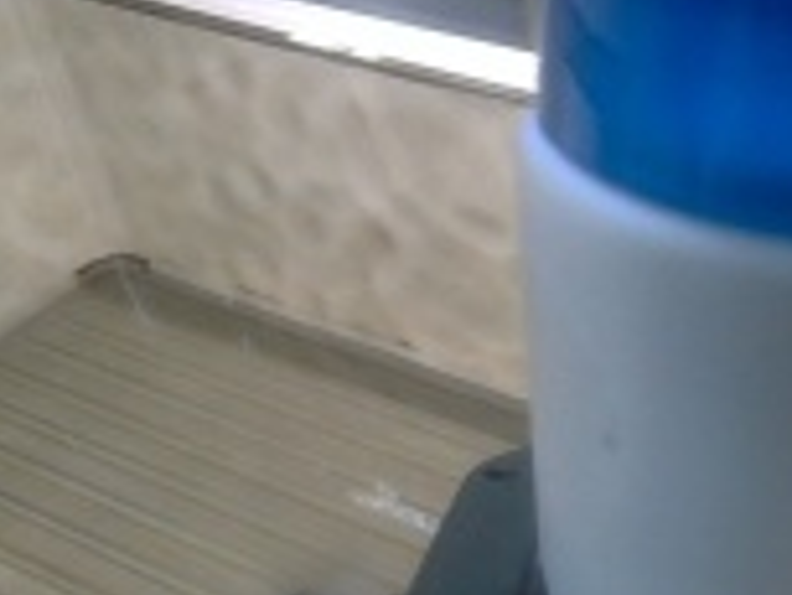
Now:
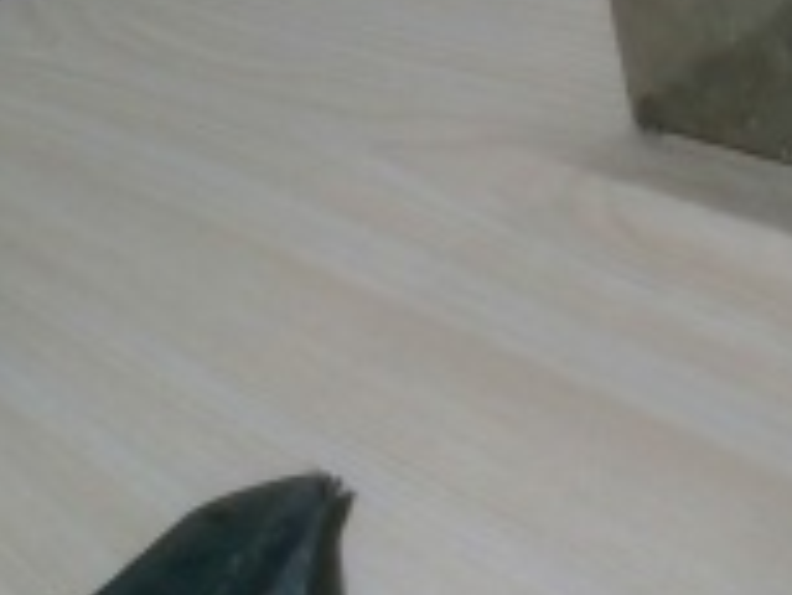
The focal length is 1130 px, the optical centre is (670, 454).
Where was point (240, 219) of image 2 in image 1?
out of view
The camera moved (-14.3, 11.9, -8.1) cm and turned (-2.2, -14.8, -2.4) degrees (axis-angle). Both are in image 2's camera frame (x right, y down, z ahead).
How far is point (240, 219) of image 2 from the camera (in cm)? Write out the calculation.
In image 1: out of view, so can't triangulate
Depth ≈ 33.6 cm
